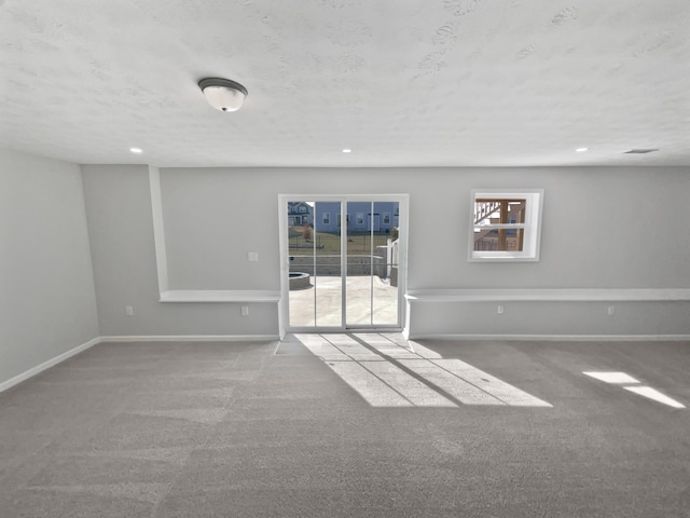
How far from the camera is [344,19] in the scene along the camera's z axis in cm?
109

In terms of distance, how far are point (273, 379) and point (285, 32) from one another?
9.74 ft

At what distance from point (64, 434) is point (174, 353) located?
4.65 ft

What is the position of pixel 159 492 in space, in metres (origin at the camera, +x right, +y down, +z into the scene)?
(-1.16, 1.45, 1.76)

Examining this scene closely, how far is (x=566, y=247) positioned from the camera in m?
4.07

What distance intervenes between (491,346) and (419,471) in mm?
2425

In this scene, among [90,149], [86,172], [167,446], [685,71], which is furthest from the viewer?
[86,172]

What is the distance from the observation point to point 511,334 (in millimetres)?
4051

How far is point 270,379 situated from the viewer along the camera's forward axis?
3049 millimetres

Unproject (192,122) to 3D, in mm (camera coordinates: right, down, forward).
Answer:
(-1180, -1055, 2182)

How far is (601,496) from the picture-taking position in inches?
67.2

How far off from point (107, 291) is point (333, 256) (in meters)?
3.19

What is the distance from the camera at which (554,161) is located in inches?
142

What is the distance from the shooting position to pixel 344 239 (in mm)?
4215

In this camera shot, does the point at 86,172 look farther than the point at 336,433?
Yes

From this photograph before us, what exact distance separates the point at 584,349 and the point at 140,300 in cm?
609

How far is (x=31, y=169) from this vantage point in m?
3.08

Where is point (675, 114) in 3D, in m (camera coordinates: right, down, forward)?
(2.42, -1.05, 2.06)

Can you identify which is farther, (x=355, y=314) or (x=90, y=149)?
(x=355, y=314)

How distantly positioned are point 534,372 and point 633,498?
4.95ft

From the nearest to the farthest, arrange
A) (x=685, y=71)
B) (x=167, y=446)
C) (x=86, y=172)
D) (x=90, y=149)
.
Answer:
(x=685, y=71) < (x=167, y=446) < (x=90, y=149) < (x=86, y=172)

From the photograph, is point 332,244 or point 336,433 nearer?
point 336,433

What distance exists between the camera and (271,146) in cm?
283
